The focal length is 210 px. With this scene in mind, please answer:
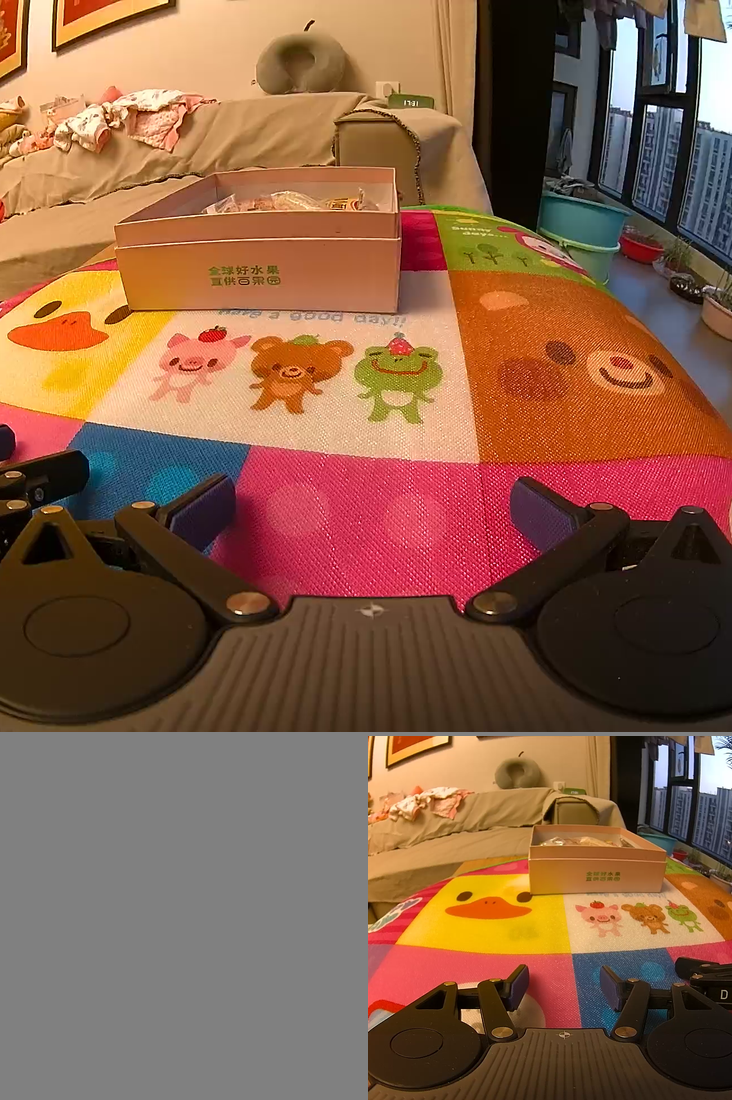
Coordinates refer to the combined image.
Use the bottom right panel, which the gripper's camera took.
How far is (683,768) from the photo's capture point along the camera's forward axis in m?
1.951

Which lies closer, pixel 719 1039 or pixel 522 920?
pixel 719 1039

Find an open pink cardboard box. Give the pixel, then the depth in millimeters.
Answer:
[597, 870], 271 millimeters

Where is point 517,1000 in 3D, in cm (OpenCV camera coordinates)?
(-1.9, 4.7, 11.3)

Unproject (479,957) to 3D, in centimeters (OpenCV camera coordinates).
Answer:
(-6.6, 3.6, 18.4)

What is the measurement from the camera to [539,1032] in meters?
0.063

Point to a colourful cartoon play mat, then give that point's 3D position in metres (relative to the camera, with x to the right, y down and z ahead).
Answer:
[496, 937], at (-0.056, 0.020, 0.211)

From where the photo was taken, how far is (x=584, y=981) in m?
0.160

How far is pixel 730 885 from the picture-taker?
1.438 metres

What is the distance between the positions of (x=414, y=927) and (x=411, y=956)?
5.7cm

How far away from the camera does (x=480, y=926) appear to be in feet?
0.744

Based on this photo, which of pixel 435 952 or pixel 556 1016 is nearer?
pixel 556 1016

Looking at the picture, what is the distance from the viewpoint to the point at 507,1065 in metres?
0.047

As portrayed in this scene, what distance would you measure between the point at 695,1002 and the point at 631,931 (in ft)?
0.487

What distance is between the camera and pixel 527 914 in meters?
0.248

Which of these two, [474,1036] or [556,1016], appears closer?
[474,1036]

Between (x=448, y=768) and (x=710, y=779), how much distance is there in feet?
9.755

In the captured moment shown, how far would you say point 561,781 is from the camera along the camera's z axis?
136.2 centimetres

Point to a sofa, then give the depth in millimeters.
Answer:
(451, 828), 1269 millimeters

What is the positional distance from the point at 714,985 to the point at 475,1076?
0.461 feet
